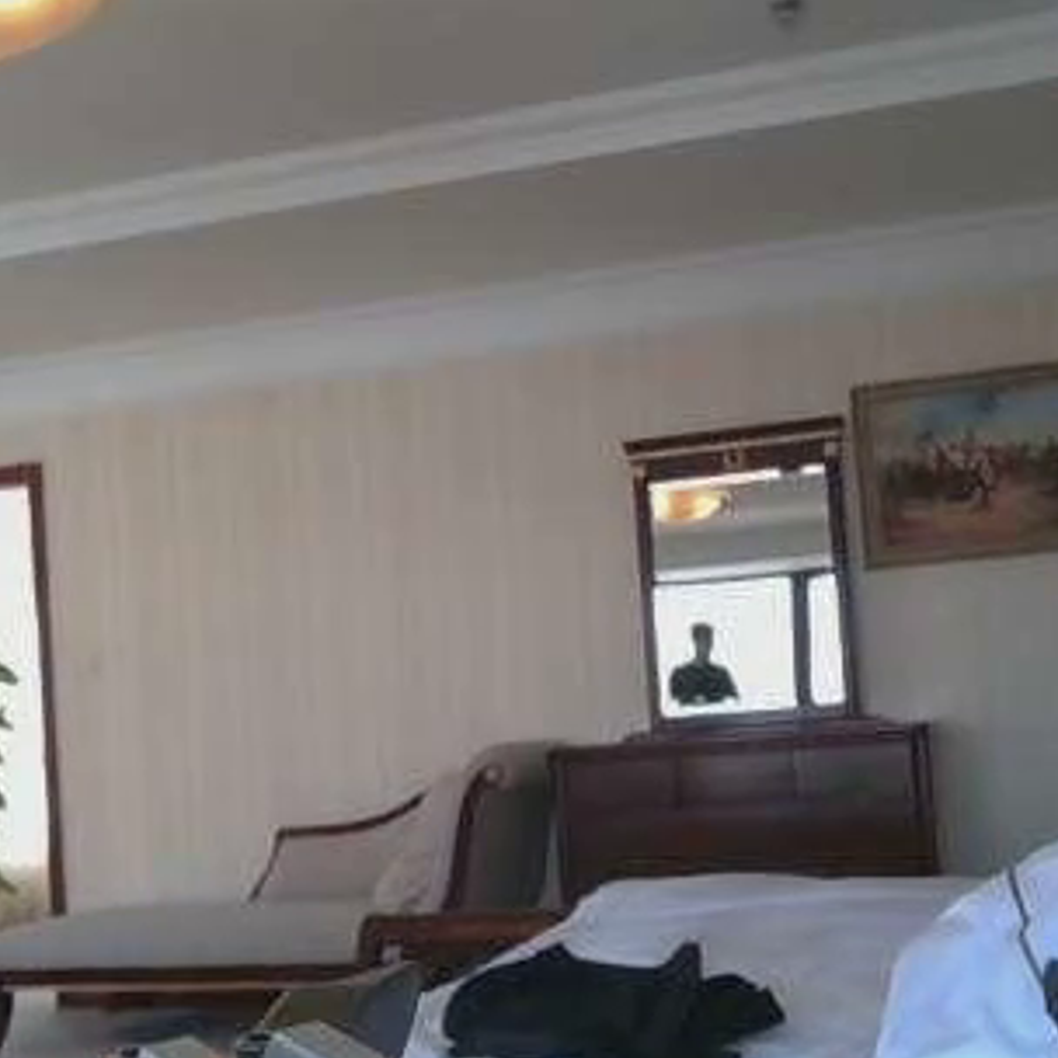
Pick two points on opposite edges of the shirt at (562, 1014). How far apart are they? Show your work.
True size ≈ 34.9 cm
Endpoints: (443, 1014), (784, 1014)
Size in the image = 784 − 443 = 341 px
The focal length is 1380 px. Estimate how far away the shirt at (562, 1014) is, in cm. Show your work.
Depth = focal length × true size / size in the image = 1380 × 34.9 / 341 = 141.2 cm
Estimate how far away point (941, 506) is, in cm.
440.7
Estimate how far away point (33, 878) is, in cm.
559.8
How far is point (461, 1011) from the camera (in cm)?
138.5
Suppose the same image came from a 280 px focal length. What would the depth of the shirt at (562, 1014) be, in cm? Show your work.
Depth = focal length × true size / size in the image = 280 × 34.9 / 341 = 28.7 cm
